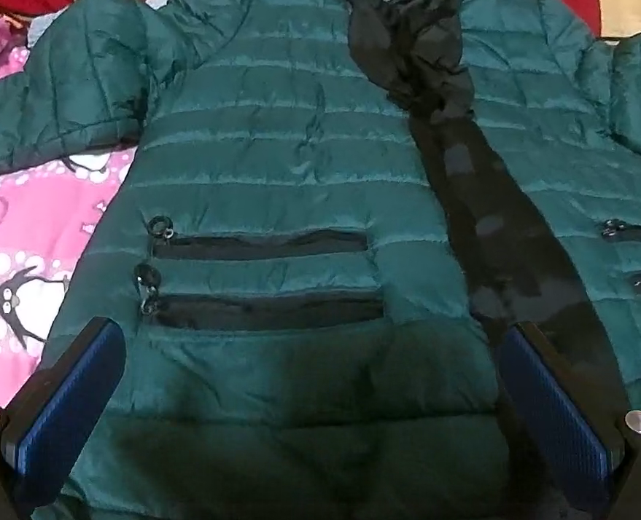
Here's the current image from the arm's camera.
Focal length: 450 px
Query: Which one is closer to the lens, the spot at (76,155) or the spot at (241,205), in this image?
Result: The spot at (241,205).
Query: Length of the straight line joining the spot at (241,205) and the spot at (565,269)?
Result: 18.1 cm.
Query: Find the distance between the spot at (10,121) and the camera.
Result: 30.9 cm.
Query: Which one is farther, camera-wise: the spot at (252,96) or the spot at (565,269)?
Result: The spot at (252,96).
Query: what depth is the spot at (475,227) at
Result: 24.3 cm.
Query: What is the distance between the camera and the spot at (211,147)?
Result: 28.1 cm.
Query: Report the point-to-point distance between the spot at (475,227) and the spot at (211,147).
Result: 17.2 cm.
